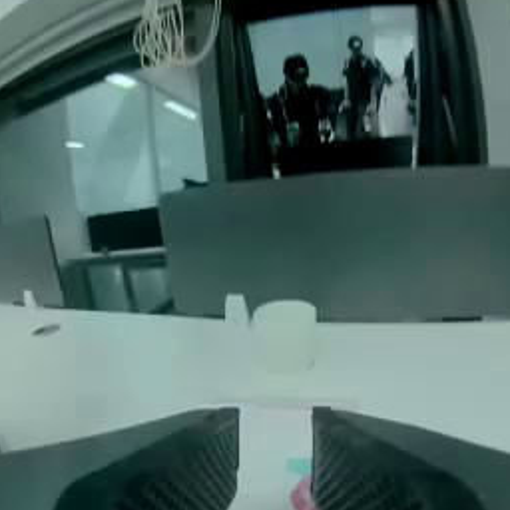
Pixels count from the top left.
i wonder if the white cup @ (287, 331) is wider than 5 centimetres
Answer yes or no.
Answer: yes
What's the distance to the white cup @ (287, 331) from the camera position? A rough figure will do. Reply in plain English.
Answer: About 35 centimetres from the camera.
